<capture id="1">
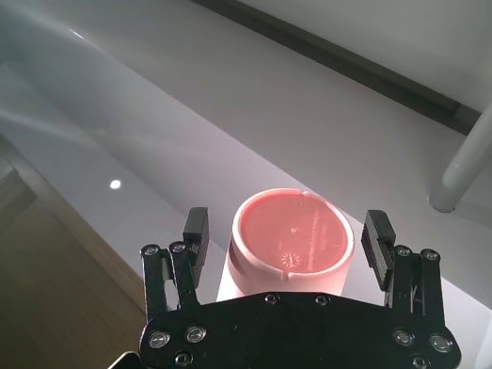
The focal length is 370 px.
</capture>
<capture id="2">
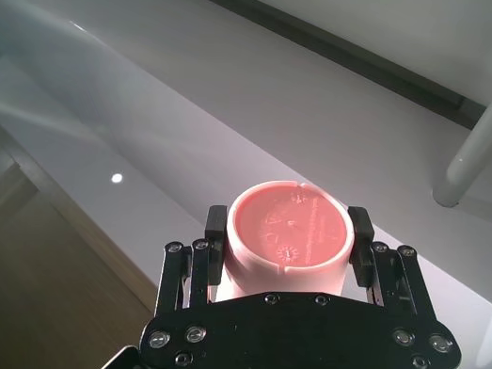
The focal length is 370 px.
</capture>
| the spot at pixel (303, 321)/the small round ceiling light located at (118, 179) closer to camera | The spot at pixel (303, 321) |
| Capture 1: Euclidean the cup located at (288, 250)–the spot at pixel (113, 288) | 124.4 cm |
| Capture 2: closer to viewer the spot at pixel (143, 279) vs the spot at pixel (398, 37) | The spot at pixel (398, 37) |
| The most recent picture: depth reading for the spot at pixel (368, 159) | 73.0 cm |
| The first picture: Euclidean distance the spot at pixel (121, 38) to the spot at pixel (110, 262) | 71.3 cm |
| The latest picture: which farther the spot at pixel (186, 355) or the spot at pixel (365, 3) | The spot at pixel (365, 3) |
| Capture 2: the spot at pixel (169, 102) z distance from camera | 90.1 cm |
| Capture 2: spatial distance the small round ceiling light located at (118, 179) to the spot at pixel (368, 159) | 96.1 cm |
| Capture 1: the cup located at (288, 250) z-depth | 15.8 cm |
